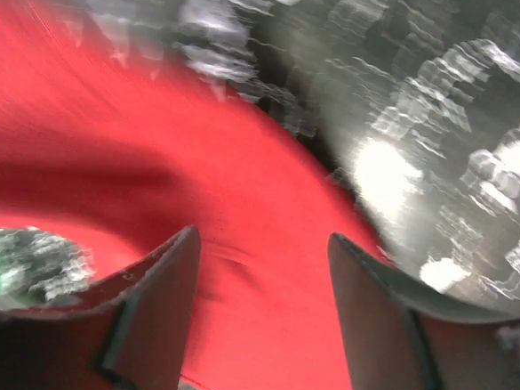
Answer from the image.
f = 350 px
1. Quick check: fingertips to the cloth near [103, 157], along the approach axis, how far, in cm? No need to be exact. Answer in JSON.
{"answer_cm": 12}
2. From the jaws, how far left or right is the cloth near [103, 157], in cm? No need to be exact. Answer in JSON. Positive means right.
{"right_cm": -13}
